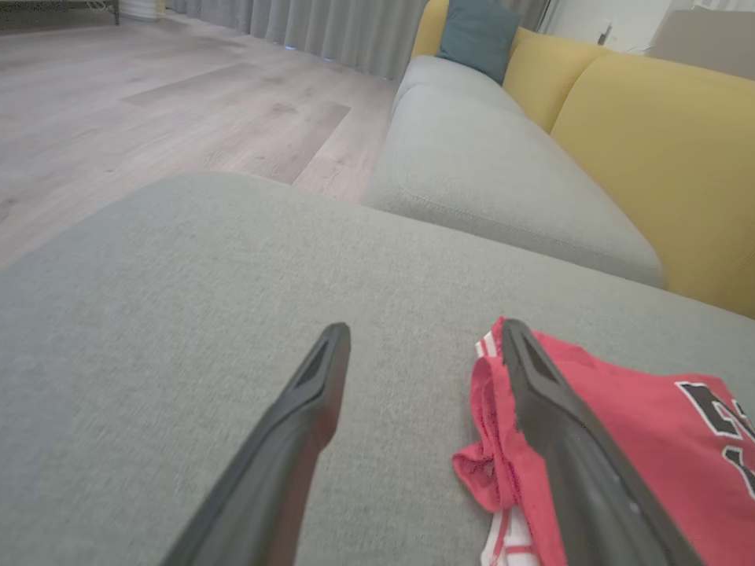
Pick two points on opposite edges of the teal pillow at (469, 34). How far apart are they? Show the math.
Real size: about 42.6 cm
Endpoints: (444, 27), (510, 46)
Size in pixels = sqrt((510 - 444)^2 + (46 - 27)^2) = 69 px
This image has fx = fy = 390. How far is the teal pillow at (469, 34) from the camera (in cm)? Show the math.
Distance = focal length * real size / size in pixels = 390 * 42.6 / 69 = 240.8 cm
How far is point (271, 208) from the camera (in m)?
0.38
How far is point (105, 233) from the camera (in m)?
0.29
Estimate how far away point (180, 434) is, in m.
0.19
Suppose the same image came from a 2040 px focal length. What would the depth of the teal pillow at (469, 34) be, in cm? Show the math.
Distance = focal length * real size / size in pixels = 2040 * 42.6 / 69 = 1259.5 cm
